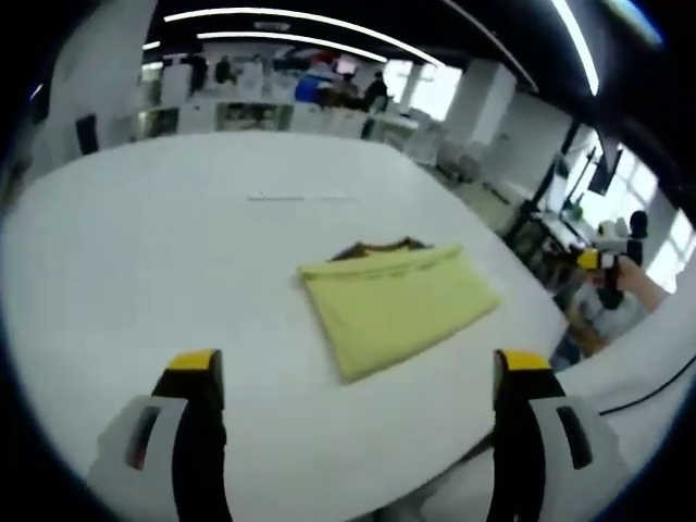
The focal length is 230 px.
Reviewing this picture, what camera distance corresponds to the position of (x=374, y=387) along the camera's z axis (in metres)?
0.25

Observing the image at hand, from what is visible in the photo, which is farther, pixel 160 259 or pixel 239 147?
pixel 239 147

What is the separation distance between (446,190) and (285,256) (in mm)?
744

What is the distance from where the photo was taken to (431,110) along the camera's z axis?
15.781 ft

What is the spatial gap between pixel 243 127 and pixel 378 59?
492.7 cm

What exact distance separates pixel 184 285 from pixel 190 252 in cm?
7.0

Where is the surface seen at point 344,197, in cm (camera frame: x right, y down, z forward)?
(-3.3, -14.6, 57.5)

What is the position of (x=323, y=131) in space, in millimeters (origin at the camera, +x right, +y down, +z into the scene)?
(-352, -1298, 2162)

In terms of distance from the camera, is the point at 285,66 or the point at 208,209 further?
the point at 285,66

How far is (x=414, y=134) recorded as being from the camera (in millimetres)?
2101

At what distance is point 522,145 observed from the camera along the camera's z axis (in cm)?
331.4

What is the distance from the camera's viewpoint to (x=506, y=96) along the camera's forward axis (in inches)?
111.26

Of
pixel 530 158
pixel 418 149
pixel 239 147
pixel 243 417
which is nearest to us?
pixel 243 417

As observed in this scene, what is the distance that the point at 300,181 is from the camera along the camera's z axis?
0.58 metres

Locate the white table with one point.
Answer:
[141,250]

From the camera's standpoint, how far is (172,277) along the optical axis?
0.875 ft

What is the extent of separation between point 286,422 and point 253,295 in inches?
6.99

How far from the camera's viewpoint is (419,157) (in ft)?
7.35

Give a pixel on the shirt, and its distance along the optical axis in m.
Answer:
(397,306), 0.351 m
